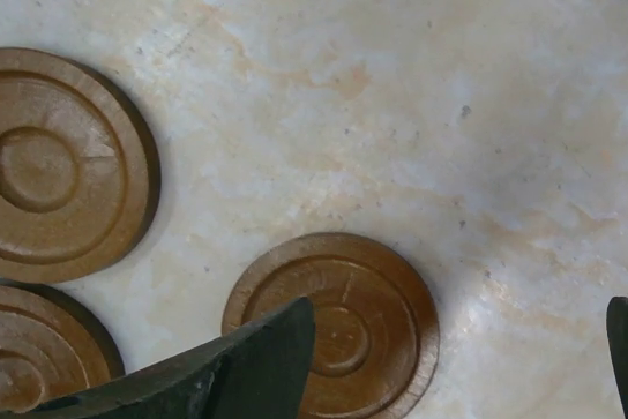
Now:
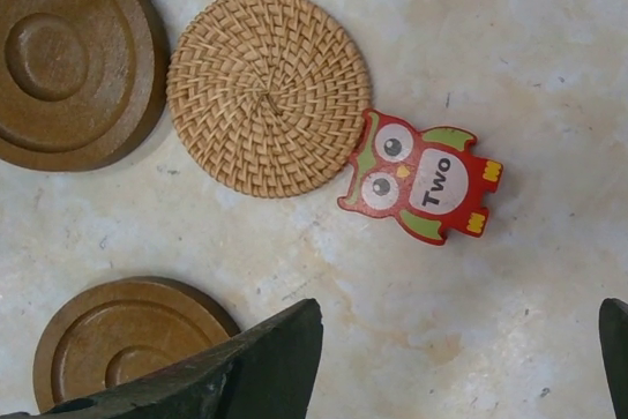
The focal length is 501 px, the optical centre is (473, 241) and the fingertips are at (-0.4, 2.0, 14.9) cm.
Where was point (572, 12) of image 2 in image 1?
out of view
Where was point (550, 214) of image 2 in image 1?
out of view
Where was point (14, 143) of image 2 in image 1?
out of view
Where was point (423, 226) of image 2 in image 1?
out of view
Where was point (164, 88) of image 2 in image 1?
out of view
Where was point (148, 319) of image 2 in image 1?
[21, 93]
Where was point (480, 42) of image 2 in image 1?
out of view
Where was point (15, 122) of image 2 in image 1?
out of view
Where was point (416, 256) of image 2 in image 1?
out of view
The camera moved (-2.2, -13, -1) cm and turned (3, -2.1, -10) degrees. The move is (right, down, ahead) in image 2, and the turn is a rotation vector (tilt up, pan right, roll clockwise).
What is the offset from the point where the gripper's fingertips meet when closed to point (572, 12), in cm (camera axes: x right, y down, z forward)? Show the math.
Same point in image 1: out of view, so can't triangulate
Estimated depth ≈ 23.9 cm
Right of the camera = (x - centre x) · depth / focal length = (572 - 473) · 23.9 / 501 = 4.7 cm
Down from the camera = (y - centre y) · depth / focal length = (12 - 241) · 23.9 / 501 = -10.9 cm
Offset = (right, down, depth) - fingertips = (4.7, -10.9, 23.9) - (-0.4, 2.0, 14.9) = (5.1, -12.9, 9.0) cm
Between the fingers? no
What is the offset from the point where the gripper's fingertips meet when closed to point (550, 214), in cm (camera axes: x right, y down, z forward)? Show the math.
Same point in image 1: out of view, so can't triangulate
Estimated depth ≈ 25.1 cm
Right of the camera = (x - centre x) · depth / focal length = (550 - 473) · 25.1 / 501 = 3.9 cm
Down from the camera = (y - centre y) · depth / focal length = (214 - 241) · 25.1 / 501 = -1.4 cm
Offset = (right, down, depth) - fingertips = (3.9, -1.4, 25.1) - (-0.4, 2.0, 14.9) = (4.3, -3.4, 10.2) cm
Between the fingers? no
